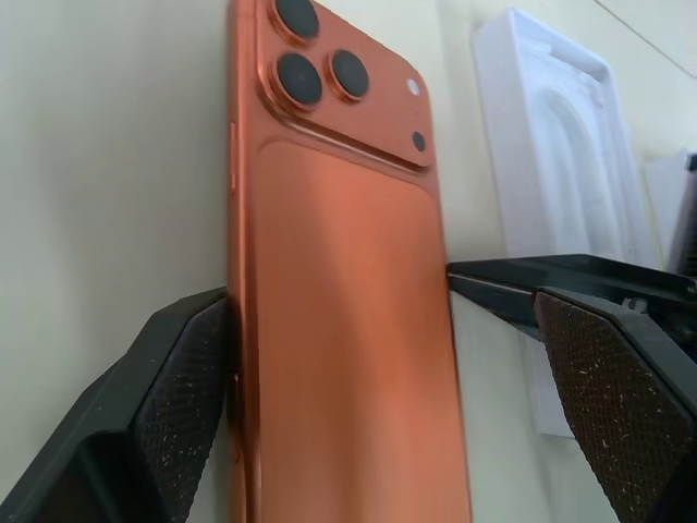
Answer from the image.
| pixel (393, 154) distance from lens | 12.6 cm. |
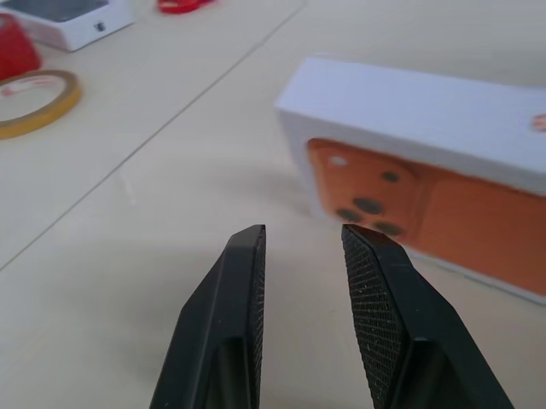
| pixel (325, 83) distance from lens | 12.3 cm. |
